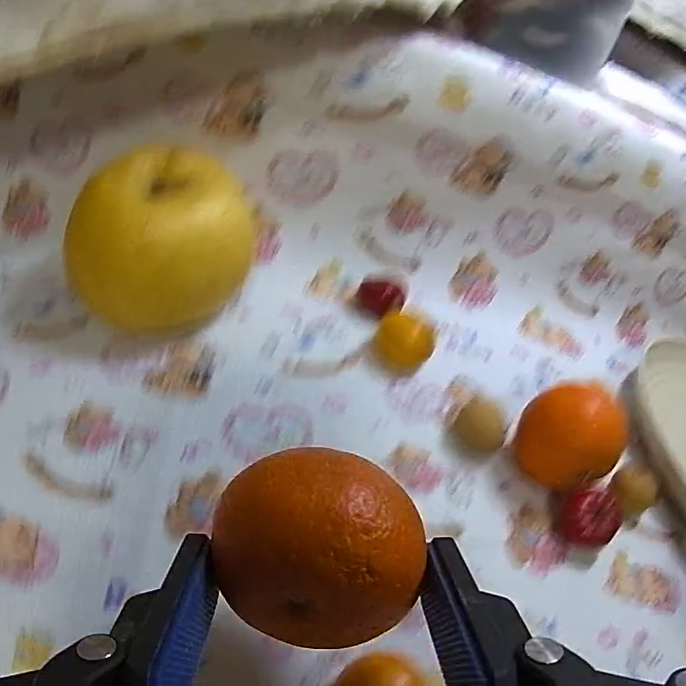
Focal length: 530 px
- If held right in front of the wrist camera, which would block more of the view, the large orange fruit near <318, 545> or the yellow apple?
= the yellow apple
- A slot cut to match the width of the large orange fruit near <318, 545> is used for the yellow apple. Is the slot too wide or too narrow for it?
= too narrow
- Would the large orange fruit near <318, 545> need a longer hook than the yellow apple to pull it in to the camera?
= no
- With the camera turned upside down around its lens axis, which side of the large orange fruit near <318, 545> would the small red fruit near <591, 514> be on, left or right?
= left
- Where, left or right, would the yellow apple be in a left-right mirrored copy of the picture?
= right
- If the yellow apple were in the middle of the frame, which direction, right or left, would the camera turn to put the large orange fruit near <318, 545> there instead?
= right
